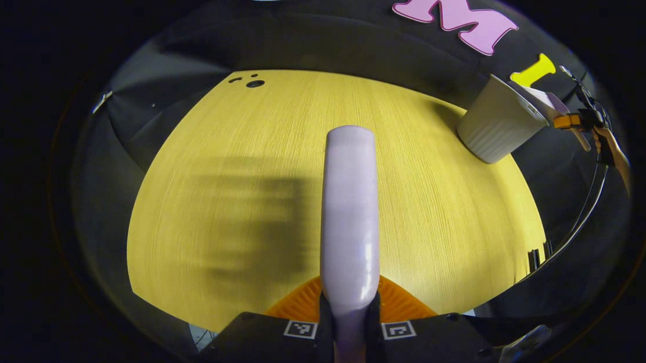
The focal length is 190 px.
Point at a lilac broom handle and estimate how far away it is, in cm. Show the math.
Position in the image: (350, 212)
Endpoints: (320, 261), (379, 261)
Size in the image = 379 − 320 = 59 px
True size ≈ 3.6 cm
Depth = focal length × true size ÷ size in the image = 190 × 3.6 ÷ 59 = 11.6 cm
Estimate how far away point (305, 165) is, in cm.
27.5
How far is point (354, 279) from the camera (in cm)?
10.0
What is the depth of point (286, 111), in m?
0.329
